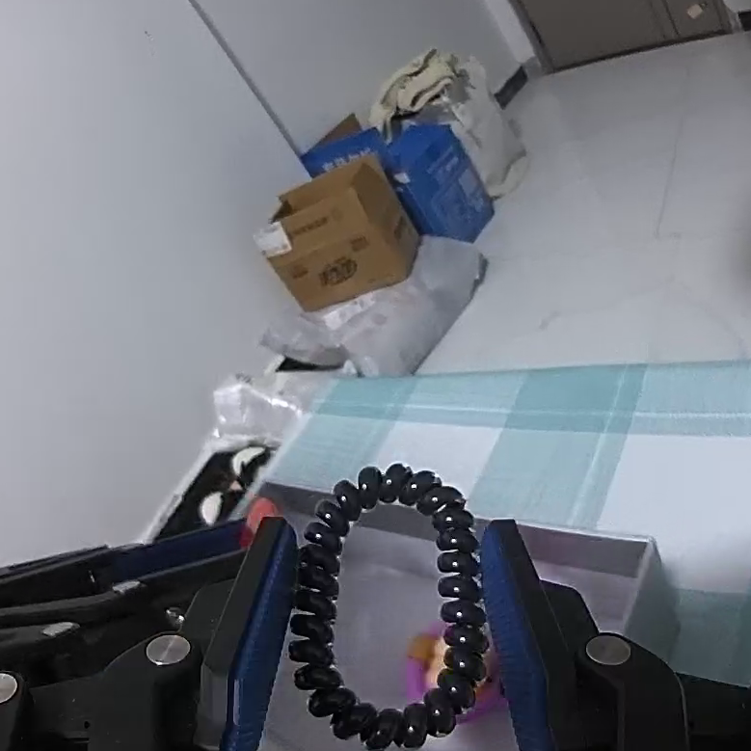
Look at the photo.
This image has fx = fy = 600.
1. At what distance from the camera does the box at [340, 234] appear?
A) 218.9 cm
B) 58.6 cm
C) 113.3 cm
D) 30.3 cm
C
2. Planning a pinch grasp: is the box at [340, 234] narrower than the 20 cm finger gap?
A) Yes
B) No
B
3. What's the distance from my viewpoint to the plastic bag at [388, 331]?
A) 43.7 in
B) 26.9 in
A
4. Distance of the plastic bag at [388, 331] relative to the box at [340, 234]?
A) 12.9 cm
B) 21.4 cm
B
